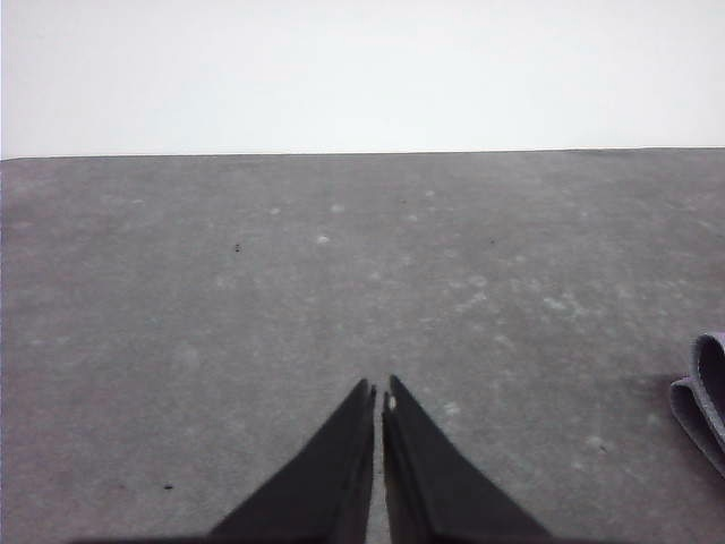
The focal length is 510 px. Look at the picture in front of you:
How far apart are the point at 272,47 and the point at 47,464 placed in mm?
538

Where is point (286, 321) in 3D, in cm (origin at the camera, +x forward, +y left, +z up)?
(36.9, 6.5, -3.6)

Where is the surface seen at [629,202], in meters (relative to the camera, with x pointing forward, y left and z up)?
(0.581, -0.283, 0.077)

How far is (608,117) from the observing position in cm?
73.3

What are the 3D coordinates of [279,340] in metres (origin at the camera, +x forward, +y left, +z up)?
(0.350, 0.067, -0.047)

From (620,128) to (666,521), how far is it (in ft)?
2.09

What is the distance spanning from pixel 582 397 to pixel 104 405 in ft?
0.91

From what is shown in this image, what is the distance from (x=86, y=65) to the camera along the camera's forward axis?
62.9cm

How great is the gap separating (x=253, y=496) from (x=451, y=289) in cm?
34.4

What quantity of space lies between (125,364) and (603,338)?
31.7cm

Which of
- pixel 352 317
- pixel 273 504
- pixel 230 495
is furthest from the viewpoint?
pixel 352 317

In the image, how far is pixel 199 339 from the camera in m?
0.35

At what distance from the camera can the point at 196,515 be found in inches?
9.30

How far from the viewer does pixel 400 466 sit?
90mm

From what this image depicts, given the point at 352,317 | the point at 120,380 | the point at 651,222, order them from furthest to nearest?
the point at 651,222 > the point at 352,317 > the point at 120,380

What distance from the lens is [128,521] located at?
0.23m

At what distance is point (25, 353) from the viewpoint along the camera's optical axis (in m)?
0.33

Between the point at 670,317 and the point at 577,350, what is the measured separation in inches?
3.60

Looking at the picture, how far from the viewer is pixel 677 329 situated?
37.0cm

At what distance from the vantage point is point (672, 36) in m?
0.69

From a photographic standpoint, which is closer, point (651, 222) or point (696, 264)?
point (696, 264)

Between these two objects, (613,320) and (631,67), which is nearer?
(613,320)

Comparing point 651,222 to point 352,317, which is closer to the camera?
point 352,317
